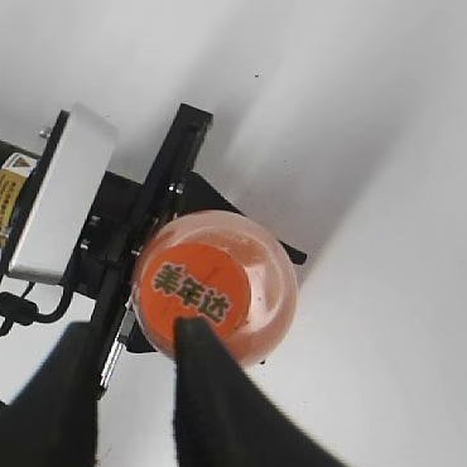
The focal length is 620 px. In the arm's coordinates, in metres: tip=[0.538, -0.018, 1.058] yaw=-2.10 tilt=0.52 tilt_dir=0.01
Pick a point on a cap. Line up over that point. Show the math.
Cap: pixel (198, 289)
Going straight down, the gripper lands at: (187, 331)
Error right in the image ≈ 0.003 m
Error up in the image ≈ 0.011 m
Image right, in the arm's axes = (cos(yaw), sin(yaw)) = (cos(-2.10), sin(-2.10)) = (-0.505, -0.863)
Image up, in the arm's axes = (-sin(yaw), cos(yaw)) = (0.863, -0.505)
Move = error right × image right + error up × image up = 0.003 × (-0.505, -0.863) + 0.011 × (0.863, -0.505) = (0.008, -0.008) m
New position = tip + move = (0.538, -0.018) + (0.008, -0.008) = (0.546, -0.026) m
Length of the move = √(0.008² + (-0.008)²) = 0.011 m
Lined up to begin with (within 0.02 m)? 0.011 < 0.02, so yes
